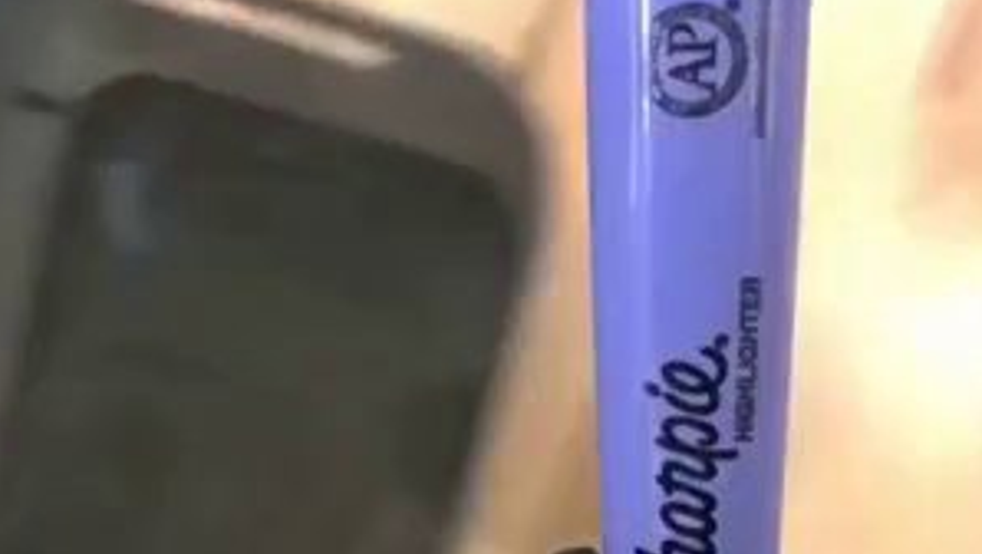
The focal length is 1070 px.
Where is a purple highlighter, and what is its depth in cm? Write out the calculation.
Position in the image: (687, 318)
Opposite edges: (598, 407), (785, 407)
Apparent size = 785 - 598 = 187 px
Physical size ≈ 1.6 cm
Depth = focal length × physical size / apparent size = 1070 × 1.6 / 187 = 9.2 cm
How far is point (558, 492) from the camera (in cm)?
27.5
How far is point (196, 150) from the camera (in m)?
0.267
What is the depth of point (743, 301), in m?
0.083
